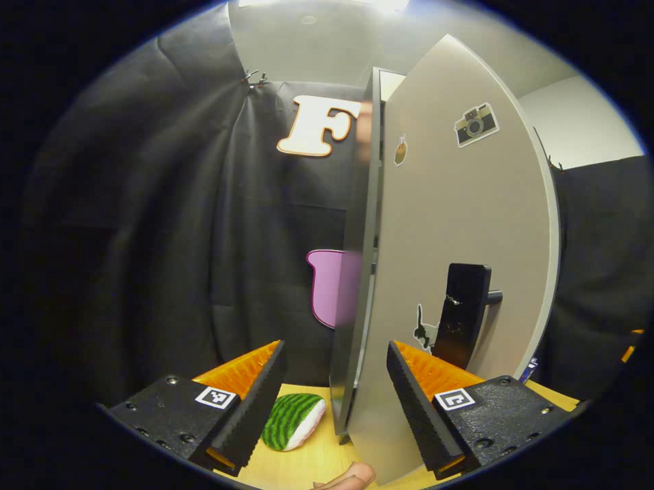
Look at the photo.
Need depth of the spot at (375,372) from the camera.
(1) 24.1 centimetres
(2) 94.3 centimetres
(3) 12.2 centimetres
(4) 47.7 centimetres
1
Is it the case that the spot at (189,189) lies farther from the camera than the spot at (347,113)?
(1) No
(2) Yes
1
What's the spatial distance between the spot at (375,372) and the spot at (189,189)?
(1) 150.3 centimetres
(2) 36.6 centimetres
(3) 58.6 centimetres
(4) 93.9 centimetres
3
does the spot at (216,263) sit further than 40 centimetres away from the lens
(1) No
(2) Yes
2
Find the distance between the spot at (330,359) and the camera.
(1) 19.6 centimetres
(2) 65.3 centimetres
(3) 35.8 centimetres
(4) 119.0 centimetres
2
